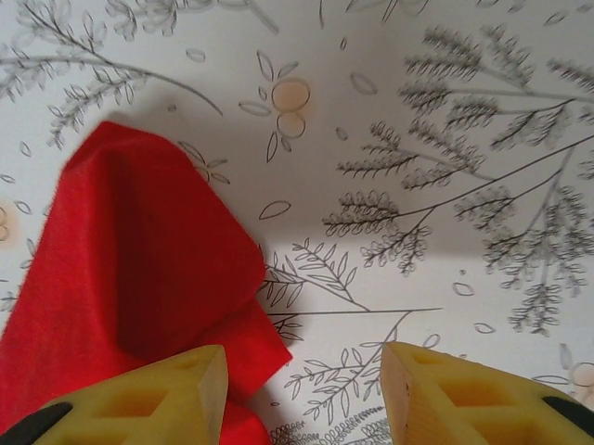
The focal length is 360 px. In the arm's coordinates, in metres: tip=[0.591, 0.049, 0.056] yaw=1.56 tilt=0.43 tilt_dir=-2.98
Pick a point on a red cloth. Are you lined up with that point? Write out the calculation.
Red cloth: at (147, 273)
Where the gripper would land: (310, 322)
Offset right in the image ≈ -0.049 m
Offset up in the image ≈ 0.019 m
Image right, in the arm's axes = (cos(yaw), sin(yaw)) = (cos(1.56), sin(1.56)) = (0.011, 1.000)
Image up, in the arm's axes = (-sin(yaw), cos(yaw)) = (-1.000, 0.011)
Move = offset right * image right + offset up * image up = -0.049 * (0.011, 1.000) + 0.019 * (-1.000, 0.011) = (-0.020, -0.049) m
Target = tip + move = (0.591, 0.049) + (-0.020, -0.049) = (0.571, 0.000) m
Distance to move = sqrt((-0.020)^2 + (-0.049)^2) = 0.053 m
Lined up (within 0.02 m)? 0.053 >= 0.02, so no
